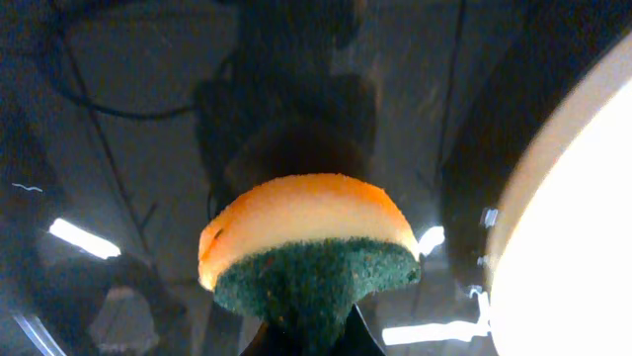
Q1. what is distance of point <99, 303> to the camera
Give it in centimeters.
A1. About 12.4 centimeters.

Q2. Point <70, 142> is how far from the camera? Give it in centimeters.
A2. About 9.3 centimeters.

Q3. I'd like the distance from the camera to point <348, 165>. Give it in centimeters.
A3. About 10.5 centimeters.

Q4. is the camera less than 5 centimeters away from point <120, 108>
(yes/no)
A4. No.

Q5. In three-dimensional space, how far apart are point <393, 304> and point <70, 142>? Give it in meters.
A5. About 0.131 meters.

